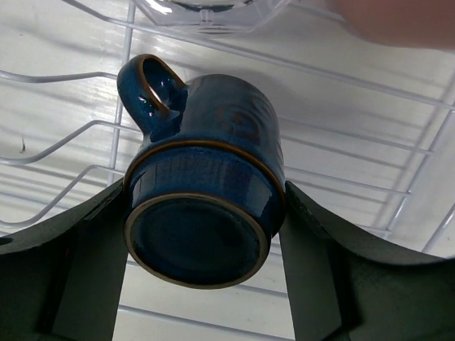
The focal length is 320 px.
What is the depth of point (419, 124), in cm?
20.8
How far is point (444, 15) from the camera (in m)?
0.10
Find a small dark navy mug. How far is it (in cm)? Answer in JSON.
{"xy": [203, 180], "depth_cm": 10.1}
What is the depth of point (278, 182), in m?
0.11
